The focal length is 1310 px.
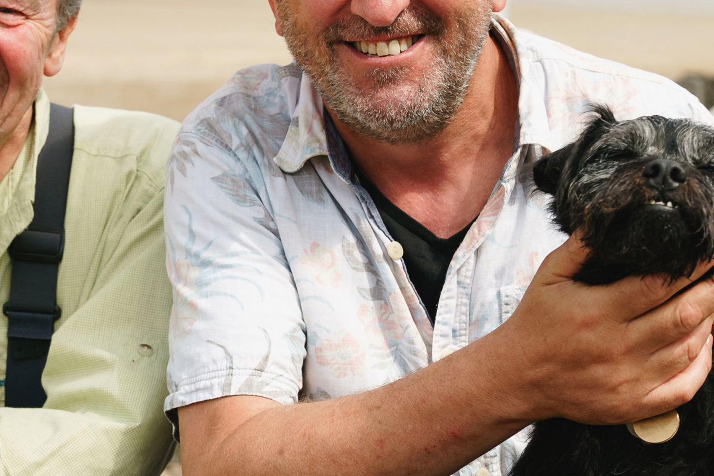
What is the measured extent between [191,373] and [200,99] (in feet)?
49.5

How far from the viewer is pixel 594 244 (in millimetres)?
2132

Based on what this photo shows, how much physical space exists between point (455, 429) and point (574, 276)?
0.34 metres

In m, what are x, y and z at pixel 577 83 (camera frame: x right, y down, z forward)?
(0.48, -0.34, 2.94)

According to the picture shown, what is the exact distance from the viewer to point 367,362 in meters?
2.71

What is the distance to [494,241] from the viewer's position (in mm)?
2759

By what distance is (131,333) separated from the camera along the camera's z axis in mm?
2834

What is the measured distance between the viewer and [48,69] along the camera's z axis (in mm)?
3139

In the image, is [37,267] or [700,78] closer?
[37,267]

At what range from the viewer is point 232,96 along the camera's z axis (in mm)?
2937

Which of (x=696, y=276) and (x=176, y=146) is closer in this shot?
(x=696, y=276)

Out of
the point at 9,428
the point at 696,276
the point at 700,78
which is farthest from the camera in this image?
the point at 700,78

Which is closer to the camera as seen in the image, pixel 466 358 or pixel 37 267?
pixel 466 358

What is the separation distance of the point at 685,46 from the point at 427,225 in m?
21.1

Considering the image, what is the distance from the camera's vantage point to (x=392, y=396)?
2.33 metres

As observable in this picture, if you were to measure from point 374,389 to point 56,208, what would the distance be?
102cm

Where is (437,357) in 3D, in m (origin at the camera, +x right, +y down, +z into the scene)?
(0.16, 0.24, 2.74)

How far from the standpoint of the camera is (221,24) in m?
25.0

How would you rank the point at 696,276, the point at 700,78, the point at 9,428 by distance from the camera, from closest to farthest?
the point at 696,276 → the point at 9,428 → the point at 700,78

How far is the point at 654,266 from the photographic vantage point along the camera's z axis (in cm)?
211

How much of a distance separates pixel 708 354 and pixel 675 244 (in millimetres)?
271

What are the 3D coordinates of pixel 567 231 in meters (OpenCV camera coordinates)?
(0.37, -0.01, 2.41)

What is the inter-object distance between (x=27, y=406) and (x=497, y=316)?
3.54 feet
